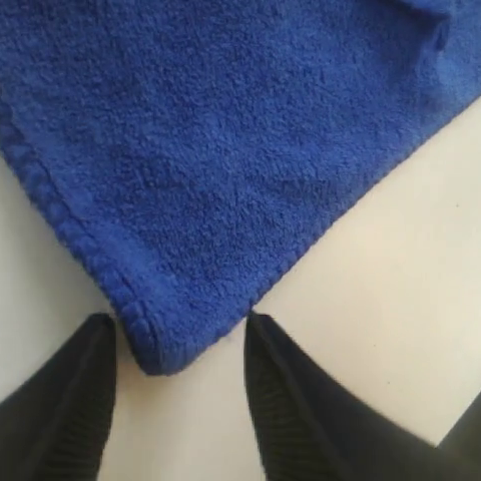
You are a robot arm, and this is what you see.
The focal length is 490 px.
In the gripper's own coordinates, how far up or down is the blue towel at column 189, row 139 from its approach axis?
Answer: 0.046 m up
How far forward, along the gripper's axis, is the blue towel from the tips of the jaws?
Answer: 0.025 m
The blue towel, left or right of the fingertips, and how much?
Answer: 0.003 m right
